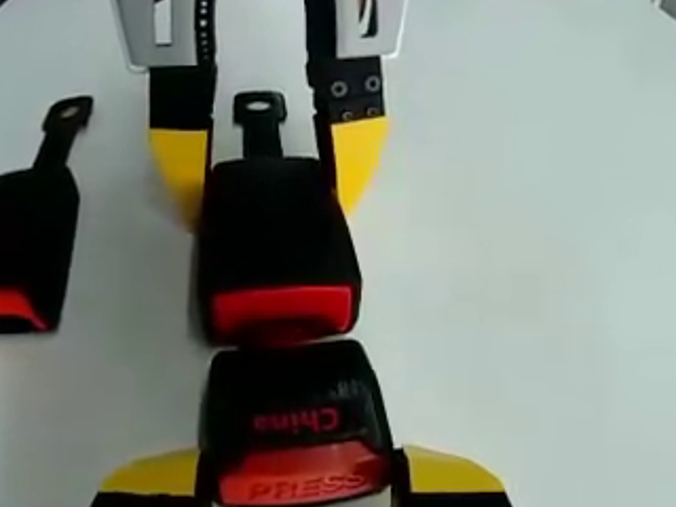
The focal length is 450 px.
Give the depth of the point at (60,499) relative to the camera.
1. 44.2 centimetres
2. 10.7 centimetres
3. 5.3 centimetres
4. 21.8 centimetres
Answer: 2. 10.7 centimetres
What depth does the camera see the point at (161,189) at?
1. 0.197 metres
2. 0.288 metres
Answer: 1. 0.197 metres
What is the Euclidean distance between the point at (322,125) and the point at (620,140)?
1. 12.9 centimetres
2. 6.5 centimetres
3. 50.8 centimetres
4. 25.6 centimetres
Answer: 4. 25.6 centimetres
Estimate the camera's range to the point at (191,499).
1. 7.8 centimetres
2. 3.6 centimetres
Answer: 1. 7.8 centimetres
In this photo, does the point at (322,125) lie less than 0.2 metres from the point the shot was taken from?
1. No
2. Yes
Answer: 2. Yes
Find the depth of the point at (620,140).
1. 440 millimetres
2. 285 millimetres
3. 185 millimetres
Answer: 2. 285 millimetres
